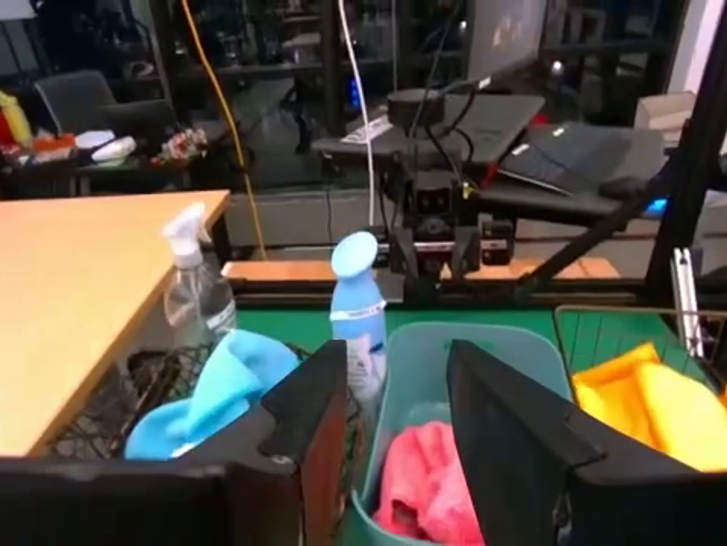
Between the surface at (476, 480) and the surface at (47, 93), the one closer to the camera is the surface at (476, 480).
Between the surface at (682, 349) and the surface at (155, 176), the one closer to the camera is the surface at (682, 349).
Between the surface at (55, 59) and the surface at (464, 82), the one closer to the camera is the surface at (464, 82).
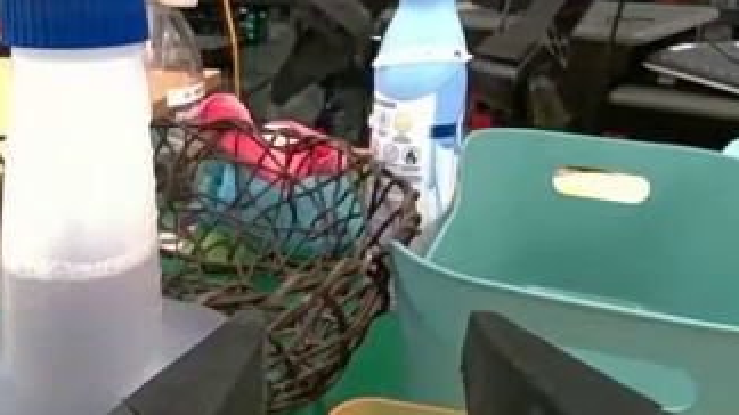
Between the surface at (630, 12) and the surface at (628, 124), the one closer to the camera is the surface at (628, 124).
Between the surface at (705, 10) and the surface at (480, 222), the one closer to the camera is the surface at (480, 222).
Between the surface at (215, 156) and the surface at (733, 117), the one closer to the camera is the surface at (215, 156).
